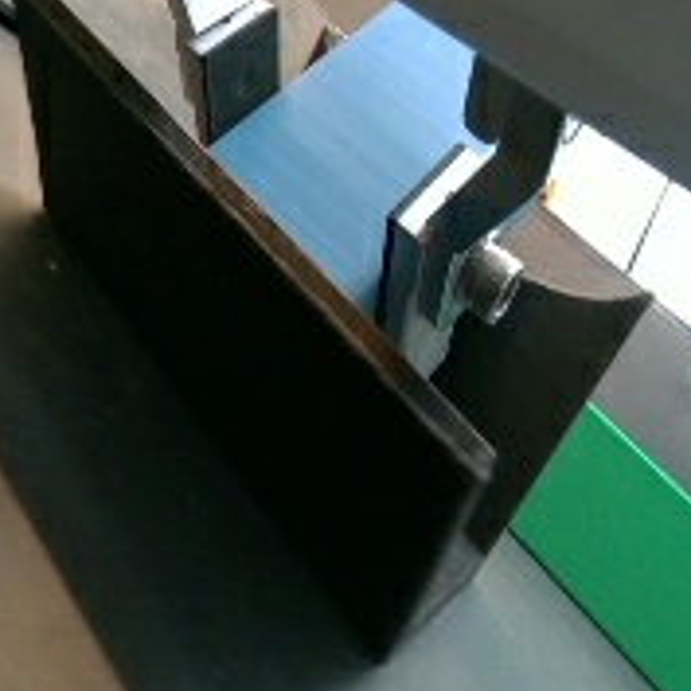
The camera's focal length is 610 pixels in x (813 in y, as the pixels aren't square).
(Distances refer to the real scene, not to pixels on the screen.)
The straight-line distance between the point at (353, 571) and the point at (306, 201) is 6 cm.
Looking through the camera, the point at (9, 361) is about 9 cm away.
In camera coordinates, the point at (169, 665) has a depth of 7 cm.
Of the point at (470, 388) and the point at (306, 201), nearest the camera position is the point at (306, 201).
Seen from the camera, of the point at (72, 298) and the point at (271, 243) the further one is the point at (72, 298).
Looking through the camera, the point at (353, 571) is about 10 cm away.
